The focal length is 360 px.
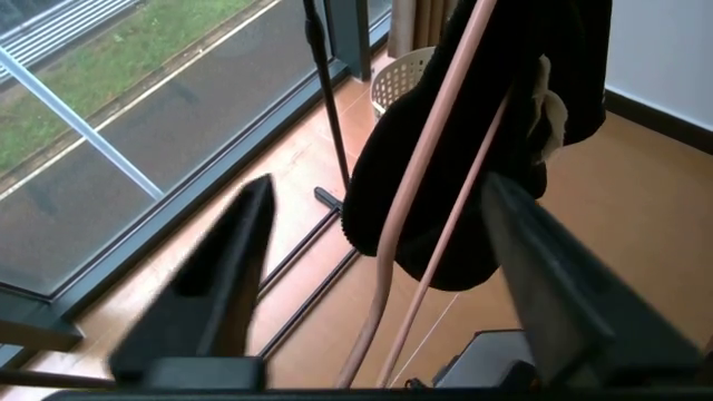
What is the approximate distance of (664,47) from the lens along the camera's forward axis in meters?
1.181

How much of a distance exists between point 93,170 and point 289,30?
2.781 ft

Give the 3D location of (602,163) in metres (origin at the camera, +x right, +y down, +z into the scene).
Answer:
(0.944, -0.152, 1.375)

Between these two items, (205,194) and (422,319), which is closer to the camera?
(422,319)

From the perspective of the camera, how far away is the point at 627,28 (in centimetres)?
120.9

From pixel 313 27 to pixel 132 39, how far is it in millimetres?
660

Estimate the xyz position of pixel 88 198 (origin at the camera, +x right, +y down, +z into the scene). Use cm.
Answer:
(-86.6, -1.4, 116.8)

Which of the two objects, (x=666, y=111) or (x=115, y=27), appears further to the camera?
(x=666, y=111)

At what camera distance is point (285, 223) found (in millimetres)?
1382

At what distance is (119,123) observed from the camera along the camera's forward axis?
1.103 m

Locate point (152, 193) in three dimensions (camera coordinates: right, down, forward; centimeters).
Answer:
(-76.7, -3.7, 136.5)

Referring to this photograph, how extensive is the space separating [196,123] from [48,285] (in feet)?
2.474

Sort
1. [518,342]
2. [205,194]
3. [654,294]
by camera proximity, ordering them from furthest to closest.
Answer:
[205,194], [654,294], [518,342]

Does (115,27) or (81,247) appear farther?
(81,247)

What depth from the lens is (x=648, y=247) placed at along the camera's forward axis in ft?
3.928

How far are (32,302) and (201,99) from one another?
2.841 ft

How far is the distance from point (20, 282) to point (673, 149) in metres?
2.334

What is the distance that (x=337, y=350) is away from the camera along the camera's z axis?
1145mm

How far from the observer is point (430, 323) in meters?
1.164

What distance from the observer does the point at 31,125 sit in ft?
3.018

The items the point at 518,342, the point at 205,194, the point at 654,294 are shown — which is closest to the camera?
the point at 518,342

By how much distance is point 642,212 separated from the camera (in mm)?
1260

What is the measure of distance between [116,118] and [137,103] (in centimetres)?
7.7
